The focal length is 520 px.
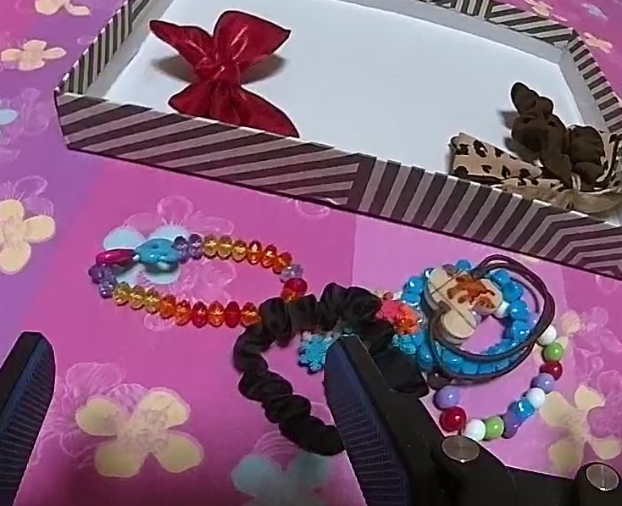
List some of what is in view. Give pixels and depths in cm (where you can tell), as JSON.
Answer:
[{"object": "black scrunchie", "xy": [280, 370], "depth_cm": 19.8}, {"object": "wooden charm", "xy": [466, 303], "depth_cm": 21.5}, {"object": "red bow", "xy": [224, 65], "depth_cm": 27.4}, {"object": "leopard bow", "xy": [500, 167], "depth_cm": 27.0}, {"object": "striped tray", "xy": [212, 150], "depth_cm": 23.3}, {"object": "clear-bead bracelet", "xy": [195, 273]}]

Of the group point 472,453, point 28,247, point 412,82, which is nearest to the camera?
point 472,453

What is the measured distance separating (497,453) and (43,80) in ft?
1.032

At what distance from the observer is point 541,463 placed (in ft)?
0.635

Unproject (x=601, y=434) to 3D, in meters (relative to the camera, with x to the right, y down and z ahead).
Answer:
(0.139, 0.083, 0.205)

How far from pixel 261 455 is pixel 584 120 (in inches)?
12.89

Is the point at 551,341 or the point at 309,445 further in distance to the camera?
the point at 551,341

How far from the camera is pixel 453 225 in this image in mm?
249

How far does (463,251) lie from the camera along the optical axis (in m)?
0.252

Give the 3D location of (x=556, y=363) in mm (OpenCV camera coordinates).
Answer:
(114, 50, 218)

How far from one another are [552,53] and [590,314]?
25.1cm

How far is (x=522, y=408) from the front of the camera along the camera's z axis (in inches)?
7.85

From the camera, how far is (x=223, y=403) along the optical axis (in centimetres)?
18.5

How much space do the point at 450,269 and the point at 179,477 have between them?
13.9cm

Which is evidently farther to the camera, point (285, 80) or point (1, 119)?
point (285, 80)

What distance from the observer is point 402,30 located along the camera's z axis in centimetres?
37.2

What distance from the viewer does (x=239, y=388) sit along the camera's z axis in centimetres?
18.8

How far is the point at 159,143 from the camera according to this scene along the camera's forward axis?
0.233 m
